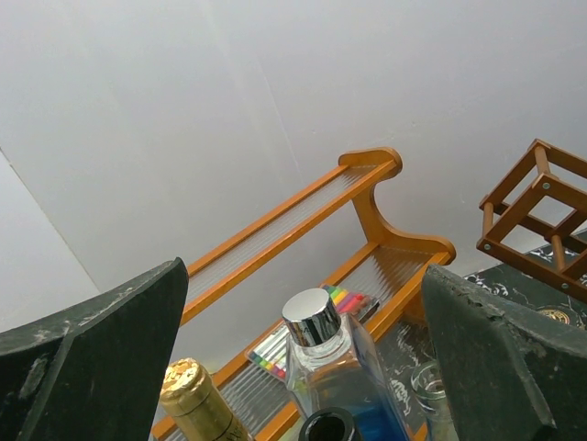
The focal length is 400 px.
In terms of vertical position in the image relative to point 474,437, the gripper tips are further up.
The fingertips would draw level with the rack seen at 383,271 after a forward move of 22.1 cm.
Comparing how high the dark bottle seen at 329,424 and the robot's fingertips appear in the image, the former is lower.
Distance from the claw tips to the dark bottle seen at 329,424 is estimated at 9.0 cm.
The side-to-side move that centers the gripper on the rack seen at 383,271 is 10.9 cm to the right.
